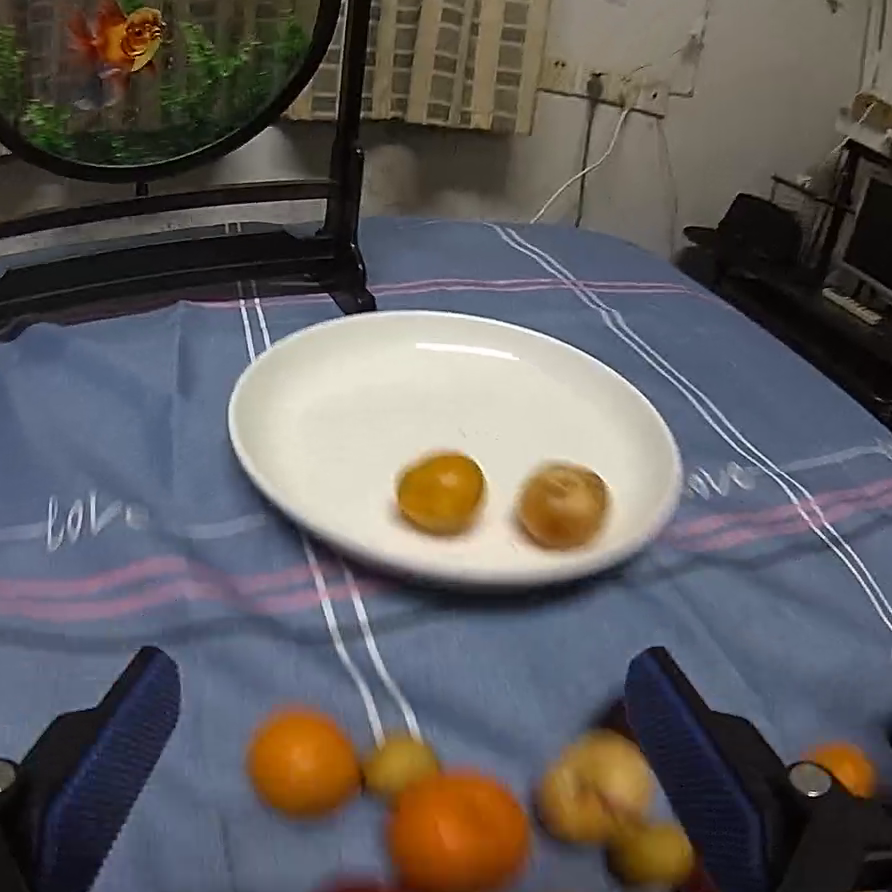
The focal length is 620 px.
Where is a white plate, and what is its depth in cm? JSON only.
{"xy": [347, 400], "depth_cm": 38.5}
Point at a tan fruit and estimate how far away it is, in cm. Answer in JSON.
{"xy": [597, 793], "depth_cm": 17.8}
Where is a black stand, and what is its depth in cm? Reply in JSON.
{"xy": [230, 256], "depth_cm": 48.0}
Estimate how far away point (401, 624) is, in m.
0.263
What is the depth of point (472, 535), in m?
0.302
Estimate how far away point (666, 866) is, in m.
0.166
